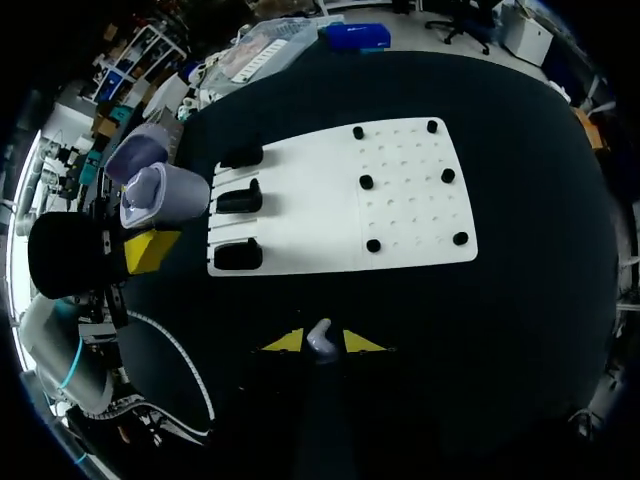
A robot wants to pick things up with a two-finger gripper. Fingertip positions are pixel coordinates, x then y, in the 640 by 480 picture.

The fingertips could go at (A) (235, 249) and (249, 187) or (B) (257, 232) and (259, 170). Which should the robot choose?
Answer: B

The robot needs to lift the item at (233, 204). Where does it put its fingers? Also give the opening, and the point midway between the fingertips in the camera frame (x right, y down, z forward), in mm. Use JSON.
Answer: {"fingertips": [[245, 186], [245, 224]], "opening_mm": 47, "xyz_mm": [-88, -52, 221]}

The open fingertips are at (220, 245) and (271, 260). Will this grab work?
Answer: Yes

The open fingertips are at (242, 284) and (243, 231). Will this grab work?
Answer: Yes

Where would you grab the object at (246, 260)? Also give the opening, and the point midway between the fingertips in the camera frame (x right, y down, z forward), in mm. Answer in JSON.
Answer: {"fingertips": [[242, 234], [245, 280]], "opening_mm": 50, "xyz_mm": [-87, 7, 215]}

